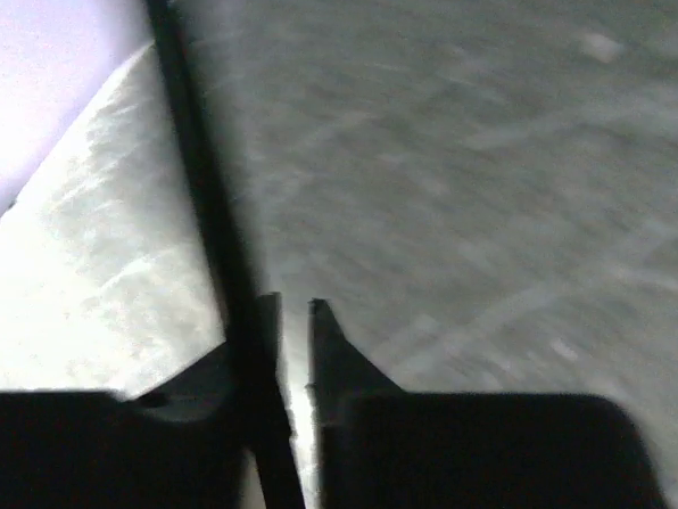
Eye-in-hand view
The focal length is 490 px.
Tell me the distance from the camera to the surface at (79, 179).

0.418 metres

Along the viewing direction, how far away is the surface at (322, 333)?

0.113 metres

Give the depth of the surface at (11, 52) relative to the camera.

0.410 metres

